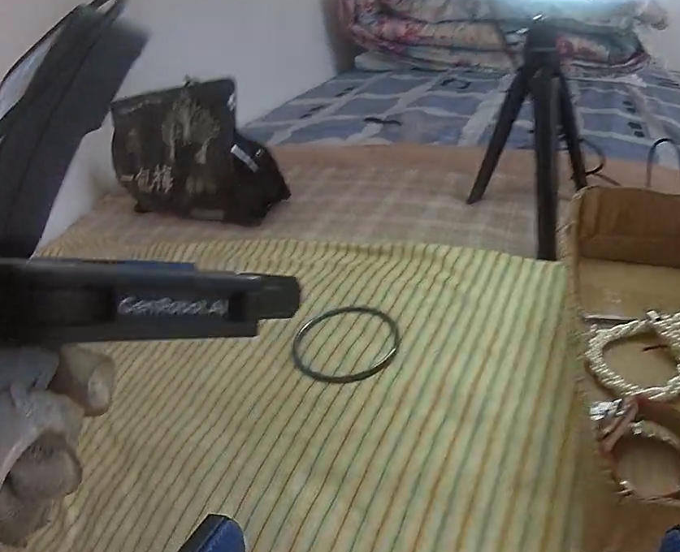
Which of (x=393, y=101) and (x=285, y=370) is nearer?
(x=285, y=370)

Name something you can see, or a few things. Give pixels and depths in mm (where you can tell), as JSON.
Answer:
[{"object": "brown bracelet", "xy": [652, 452]}, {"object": "cardboard box", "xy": [583, 394], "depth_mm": 176}]

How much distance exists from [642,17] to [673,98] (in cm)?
20.4

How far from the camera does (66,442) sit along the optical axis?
0.465 feet

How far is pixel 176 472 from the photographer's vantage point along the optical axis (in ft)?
0.840

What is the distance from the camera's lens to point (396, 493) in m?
0.220

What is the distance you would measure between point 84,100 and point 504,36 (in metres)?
1.122

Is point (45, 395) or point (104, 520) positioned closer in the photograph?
point (45, 395)

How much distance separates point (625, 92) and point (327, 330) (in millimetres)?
928

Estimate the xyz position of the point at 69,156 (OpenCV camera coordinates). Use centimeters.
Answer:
(-7.9, -3.7, 12.7)

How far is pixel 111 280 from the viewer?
12.6 centimetres

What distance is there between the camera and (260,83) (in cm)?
98.1

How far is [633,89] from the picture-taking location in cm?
91.9

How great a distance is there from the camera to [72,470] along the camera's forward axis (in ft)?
0.464

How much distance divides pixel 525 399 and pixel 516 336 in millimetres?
53

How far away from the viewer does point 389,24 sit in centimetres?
109.7

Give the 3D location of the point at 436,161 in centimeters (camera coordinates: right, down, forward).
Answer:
(10.7, -13.6, 56.6)
